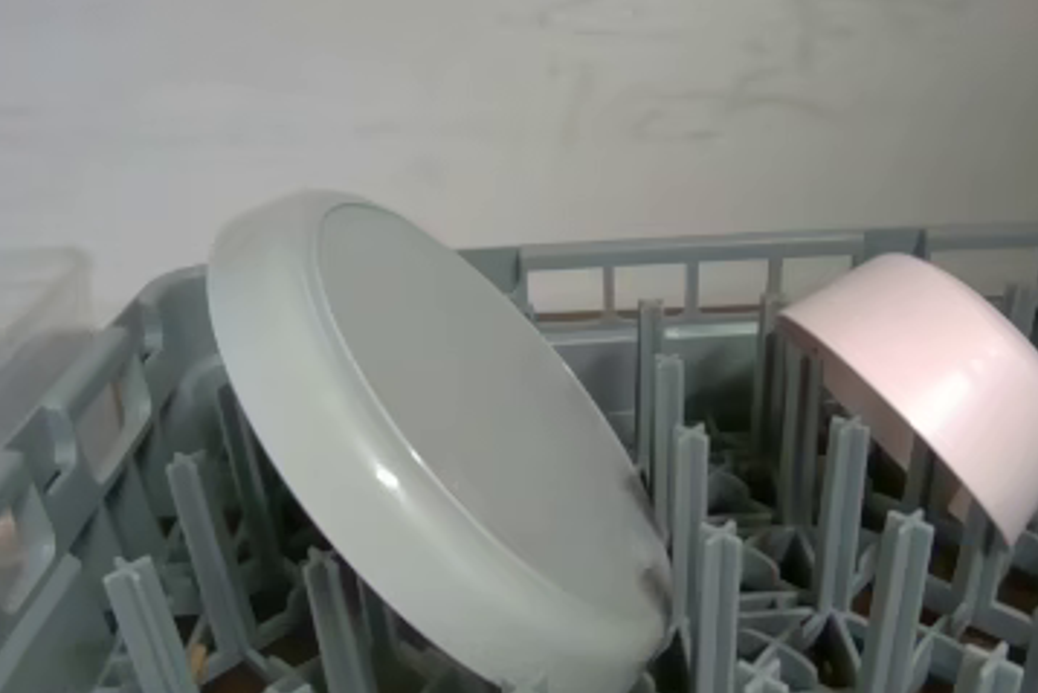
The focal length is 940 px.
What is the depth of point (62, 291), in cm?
42.3
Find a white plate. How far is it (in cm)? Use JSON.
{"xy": [453, 462], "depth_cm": 23.6}
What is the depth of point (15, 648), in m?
0.284
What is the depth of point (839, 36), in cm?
56.3
